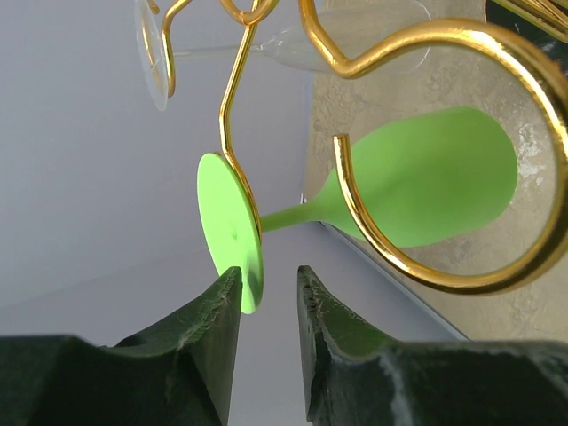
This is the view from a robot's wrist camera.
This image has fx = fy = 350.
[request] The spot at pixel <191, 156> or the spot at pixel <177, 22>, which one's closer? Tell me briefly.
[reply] The spot at pixel <177, 22> is closer.
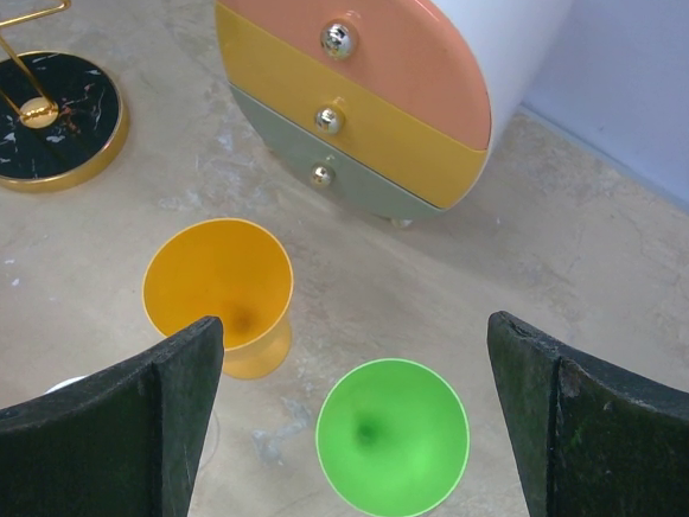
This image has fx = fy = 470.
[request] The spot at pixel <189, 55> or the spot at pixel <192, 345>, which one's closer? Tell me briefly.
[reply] The spot at pixel <192, 345> is closer.
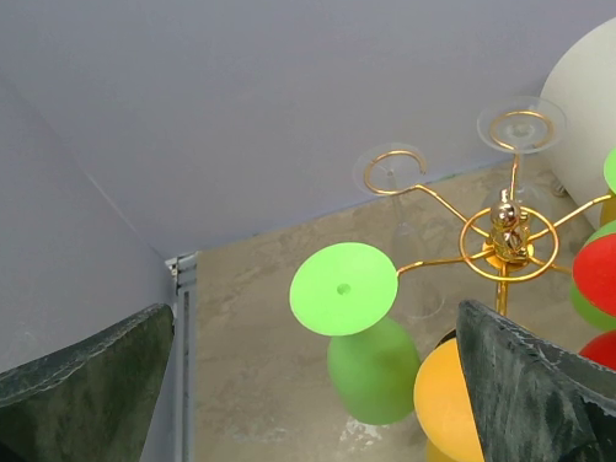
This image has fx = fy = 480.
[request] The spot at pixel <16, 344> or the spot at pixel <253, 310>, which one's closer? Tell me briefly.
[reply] The spot at pixel <16, 344> is closer.
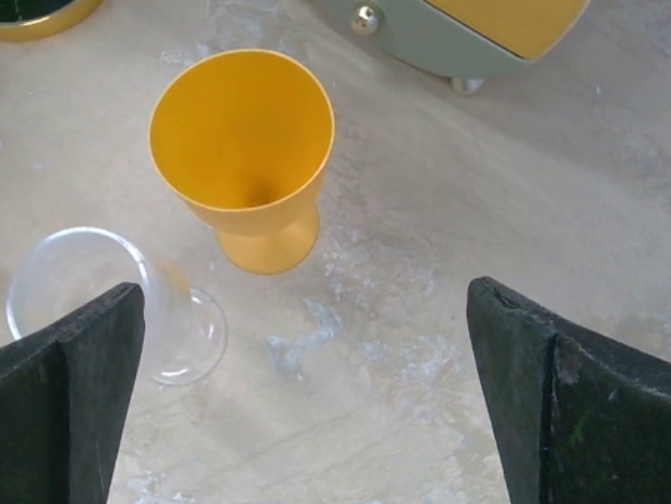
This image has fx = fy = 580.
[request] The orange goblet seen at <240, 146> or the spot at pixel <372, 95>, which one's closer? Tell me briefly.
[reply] The orange goblet seen at <240, 146> is closer.
